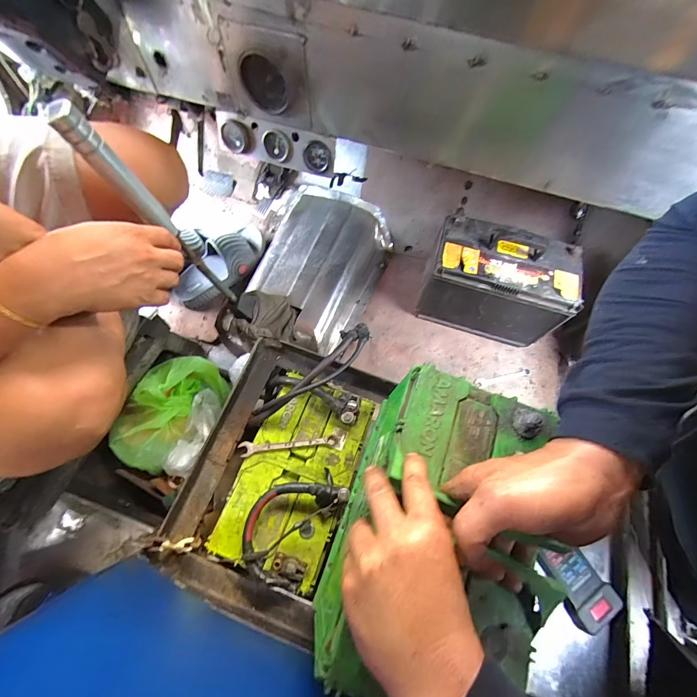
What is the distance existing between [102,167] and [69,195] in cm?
8.9

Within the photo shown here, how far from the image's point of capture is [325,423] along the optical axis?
21.82 inches

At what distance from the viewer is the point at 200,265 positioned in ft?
1.784

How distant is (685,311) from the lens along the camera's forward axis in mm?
250

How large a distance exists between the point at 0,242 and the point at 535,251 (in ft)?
2.637

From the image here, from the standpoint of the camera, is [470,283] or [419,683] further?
[470,283]

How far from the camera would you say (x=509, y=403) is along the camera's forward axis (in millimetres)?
361

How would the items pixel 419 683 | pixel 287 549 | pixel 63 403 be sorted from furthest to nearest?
1. pixel 287 549
2. pixel 63 403
3. pixel 419 683

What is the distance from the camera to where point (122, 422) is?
67.2 centimetres

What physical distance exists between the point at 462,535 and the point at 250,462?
37.7 cm

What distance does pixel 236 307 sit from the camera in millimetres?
670

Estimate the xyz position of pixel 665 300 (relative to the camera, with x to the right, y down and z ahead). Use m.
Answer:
(0.249, -0.038, 0.259)

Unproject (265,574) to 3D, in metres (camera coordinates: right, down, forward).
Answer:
(-0.113, 0.306, 0.446)

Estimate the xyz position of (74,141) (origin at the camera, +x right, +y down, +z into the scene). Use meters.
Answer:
(-0.292, -0.220, 0.350)

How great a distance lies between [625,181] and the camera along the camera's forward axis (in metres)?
0.501

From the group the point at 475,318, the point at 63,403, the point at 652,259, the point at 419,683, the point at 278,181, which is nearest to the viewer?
the point at 419,683

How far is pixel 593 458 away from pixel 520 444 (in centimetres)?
12.5

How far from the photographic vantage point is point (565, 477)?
0.723 feet

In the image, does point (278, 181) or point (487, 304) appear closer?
point (487, 304)

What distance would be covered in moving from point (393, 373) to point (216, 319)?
464mm

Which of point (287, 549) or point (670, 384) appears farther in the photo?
point (287, 549)

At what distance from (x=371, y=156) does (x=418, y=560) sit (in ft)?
2.469

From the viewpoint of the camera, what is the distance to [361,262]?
88.6cm
